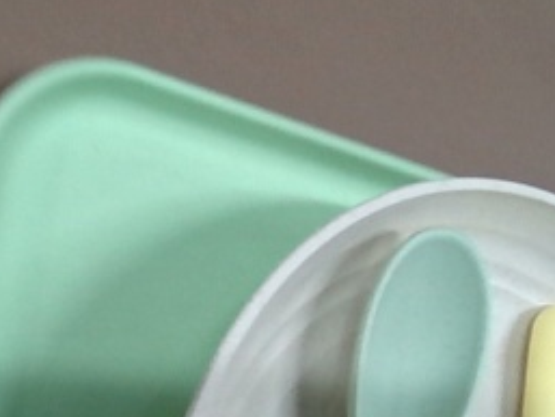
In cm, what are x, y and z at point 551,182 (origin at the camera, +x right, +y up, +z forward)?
(9.1, 0.8, 28.9)

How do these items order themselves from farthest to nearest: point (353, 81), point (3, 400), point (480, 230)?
point (353, 81) → point (480, 230) → point (3, 400)

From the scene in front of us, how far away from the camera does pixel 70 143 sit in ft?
0.648

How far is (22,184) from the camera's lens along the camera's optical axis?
190 millimetres

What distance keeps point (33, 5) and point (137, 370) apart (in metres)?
0.091

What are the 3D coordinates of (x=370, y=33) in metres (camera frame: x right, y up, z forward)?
(0.027, 0.051, 0.256)

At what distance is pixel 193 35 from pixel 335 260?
81 millimetres

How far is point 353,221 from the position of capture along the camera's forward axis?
0.560 feet

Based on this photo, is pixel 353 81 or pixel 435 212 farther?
pixel 353 81

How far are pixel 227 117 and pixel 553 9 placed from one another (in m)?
0.144

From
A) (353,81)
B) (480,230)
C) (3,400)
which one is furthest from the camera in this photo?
(353,81)

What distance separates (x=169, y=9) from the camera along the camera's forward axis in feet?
0.728

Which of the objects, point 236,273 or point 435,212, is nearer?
point 435,212

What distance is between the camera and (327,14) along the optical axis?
24.9 centimetres

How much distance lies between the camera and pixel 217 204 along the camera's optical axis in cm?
21.7

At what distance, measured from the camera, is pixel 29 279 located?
0.615ft

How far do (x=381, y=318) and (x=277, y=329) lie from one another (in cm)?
2.3

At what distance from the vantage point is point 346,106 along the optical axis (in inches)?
9.76

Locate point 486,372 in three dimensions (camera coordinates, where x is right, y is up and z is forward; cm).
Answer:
(5.2, -4.1, 20.9)

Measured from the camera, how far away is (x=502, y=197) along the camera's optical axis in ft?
0.640

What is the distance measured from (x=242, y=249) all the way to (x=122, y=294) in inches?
1.42

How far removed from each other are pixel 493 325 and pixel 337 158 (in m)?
0.060

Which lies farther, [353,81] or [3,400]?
[353,81]
